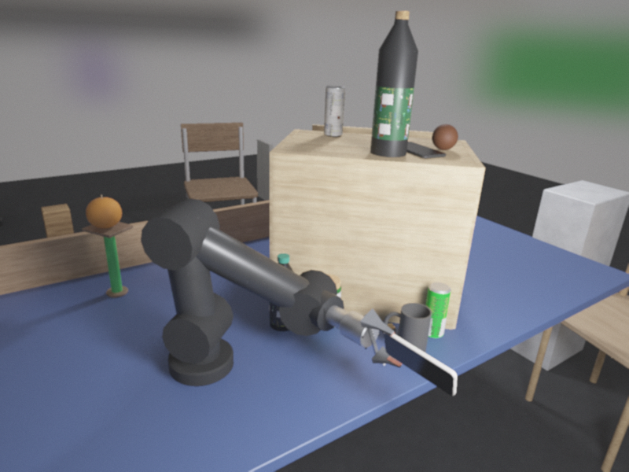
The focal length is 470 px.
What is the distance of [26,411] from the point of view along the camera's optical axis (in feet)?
2.917

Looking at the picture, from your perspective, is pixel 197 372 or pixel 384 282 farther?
pixel 384 282

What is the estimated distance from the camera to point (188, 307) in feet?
3.040

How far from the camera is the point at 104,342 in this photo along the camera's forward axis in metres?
1.094

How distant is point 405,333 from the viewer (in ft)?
3.470

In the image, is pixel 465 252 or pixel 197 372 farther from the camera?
pixel 465 252

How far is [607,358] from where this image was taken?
7.627ft

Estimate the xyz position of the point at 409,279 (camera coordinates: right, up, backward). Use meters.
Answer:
(0.236, -0.109, -1.163)

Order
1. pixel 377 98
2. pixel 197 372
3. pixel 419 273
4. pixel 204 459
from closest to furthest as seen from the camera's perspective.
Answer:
pixel 204 459, pixel 197 372, pixel 377 98, pixel 419 273

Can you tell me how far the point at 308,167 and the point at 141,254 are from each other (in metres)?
0.675

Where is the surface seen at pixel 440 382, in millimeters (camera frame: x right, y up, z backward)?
(224, -261, -831)

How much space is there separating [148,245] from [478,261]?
1117 mm

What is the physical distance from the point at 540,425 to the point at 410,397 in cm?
122.4

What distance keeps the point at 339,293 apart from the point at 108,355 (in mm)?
549

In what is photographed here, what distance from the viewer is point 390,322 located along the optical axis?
121.8cm

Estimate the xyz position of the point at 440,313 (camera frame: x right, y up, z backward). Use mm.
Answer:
(304, -187, -1126)

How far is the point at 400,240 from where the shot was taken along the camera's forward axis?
112.7 cm

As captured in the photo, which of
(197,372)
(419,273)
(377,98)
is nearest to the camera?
(197,372)

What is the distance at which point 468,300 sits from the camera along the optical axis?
1335 mm

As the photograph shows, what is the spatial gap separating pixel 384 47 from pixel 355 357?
696 mm

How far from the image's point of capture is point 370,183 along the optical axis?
3.558 ft

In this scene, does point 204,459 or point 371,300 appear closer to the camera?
point 204,459

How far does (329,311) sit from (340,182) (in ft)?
1.008
